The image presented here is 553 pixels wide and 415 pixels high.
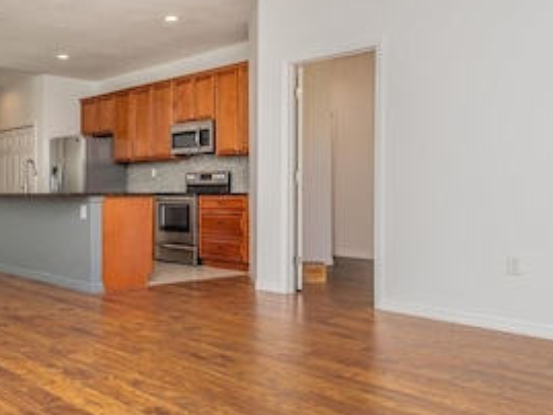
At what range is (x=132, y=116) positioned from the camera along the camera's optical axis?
8.17m

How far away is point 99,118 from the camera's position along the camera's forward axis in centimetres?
866

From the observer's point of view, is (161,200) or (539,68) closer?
(539,68)

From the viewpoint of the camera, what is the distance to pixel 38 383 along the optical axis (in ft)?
8.88

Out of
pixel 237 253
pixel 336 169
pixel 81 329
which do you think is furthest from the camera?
pixel 336 169

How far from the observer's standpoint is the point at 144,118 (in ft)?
26.2

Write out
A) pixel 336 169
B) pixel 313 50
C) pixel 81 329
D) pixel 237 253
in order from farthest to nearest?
pixel 336 169, pixel 237 253, pixel 313 50, pixel 81 329

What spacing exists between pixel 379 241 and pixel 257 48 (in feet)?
6.79

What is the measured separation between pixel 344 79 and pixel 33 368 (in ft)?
20.2

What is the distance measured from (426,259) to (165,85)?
4.47 metres

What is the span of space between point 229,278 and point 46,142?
427cm

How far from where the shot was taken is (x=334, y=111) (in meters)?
8.25

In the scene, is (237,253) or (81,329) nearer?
(81,329)

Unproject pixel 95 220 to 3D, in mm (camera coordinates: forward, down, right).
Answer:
(5127, 123, -1642)

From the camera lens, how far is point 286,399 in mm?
2716

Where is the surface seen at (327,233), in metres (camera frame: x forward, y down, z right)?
(7.10, 0.28, 0.52)

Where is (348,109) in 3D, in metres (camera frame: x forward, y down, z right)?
(8.14, -1.31, 0.88)

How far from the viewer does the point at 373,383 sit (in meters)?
3.02

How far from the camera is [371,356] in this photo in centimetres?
349

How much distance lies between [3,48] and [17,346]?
4.92m

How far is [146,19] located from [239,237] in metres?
2.65

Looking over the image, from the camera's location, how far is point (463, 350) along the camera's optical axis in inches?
146

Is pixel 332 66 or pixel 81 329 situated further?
pixel 332 66
